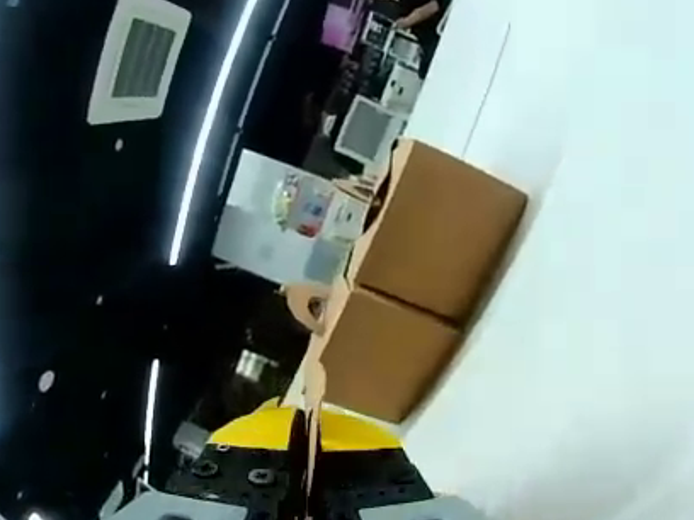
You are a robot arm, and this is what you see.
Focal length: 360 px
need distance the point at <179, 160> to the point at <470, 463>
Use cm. It's about 373.5 centimetres.
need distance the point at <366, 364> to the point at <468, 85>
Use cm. It's about 38.8 centimetres.
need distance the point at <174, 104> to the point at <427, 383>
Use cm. It's about 326.5 centimetres.
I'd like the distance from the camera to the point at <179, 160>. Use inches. About 128.4 inches from the camera.
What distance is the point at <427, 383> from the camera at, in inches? 9.7 inches.
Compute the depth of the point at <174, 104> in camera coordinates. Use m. Roughly 2.704 metres.
